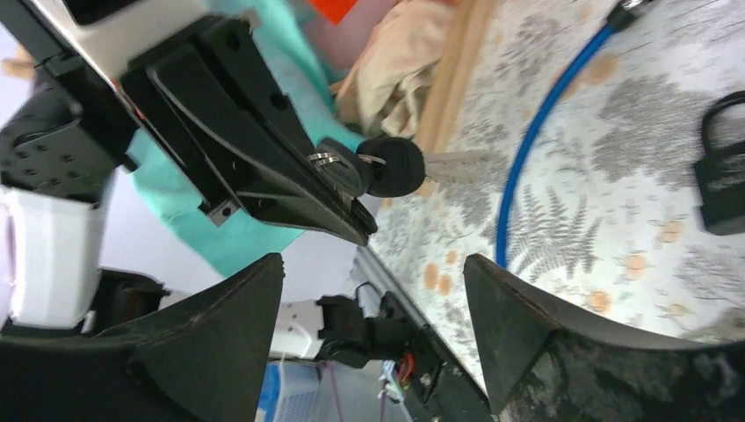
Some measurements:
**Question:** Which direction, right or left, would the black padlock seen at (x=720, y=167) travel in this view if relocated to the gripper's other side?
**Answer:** left

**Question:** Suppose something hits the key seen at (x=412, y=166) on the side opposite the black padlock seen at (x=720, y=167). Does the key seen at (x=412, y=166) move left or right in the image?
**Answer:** right

